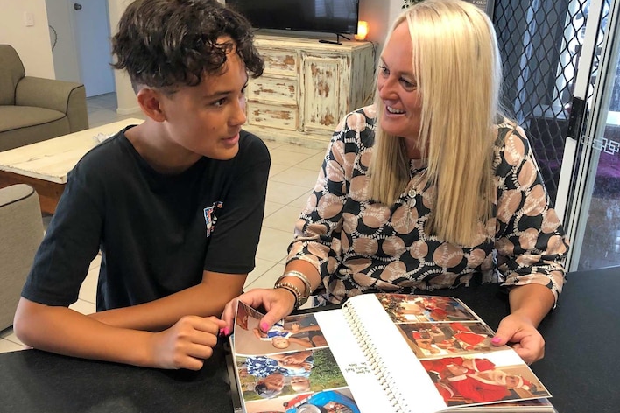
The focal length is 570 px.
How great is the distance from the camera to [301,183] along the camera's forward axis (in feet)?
12.7

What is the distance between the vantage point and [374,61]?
479cm

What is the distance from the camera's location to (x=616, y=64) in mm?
1870

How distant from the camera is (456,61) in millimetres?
1007

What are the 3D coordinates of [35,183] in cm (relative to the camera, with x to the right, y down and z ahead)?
(-140, -12, 290)

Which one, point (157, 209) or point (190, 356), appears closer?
point (190, 356)

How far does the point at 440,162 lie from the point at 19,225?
1.64 metres

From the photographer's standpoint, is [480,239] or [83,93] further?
[83,93]

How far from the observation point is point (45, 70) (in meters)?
4.70

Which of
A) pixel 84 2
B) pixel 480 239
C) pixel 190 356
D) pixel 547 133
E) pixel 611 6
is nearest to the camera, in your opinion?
pixel 190 356

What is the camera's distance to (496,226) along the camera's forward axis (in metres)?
1.12

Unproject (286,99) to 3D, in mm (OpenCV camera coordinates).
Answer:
(-195, -900, 4784)

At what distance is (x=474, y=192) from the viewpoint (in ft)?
3.52

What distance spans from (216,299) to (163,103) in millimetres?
354

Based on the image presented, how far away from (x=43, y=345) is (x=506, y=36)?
2.91m

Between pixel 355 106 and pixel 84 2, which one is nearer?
pixel 355 106

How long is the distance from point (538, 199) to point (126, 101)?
515cm

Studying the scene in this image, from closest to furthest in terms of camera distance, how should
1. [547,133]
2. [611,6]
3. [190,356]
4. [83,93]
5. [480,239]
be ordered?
[190,356]
[480,239]
[611,6]
[547,133]
[83,93]

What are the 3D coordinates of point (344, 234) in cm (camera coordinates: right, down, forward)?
(7, 6, 118)

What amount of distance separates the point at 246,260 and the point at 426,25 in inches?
21.0

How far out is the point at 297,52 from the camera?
15.1 feet

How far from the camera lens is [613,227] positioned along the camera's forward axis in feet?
6.81

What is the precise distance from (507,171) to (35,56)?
14.8ft
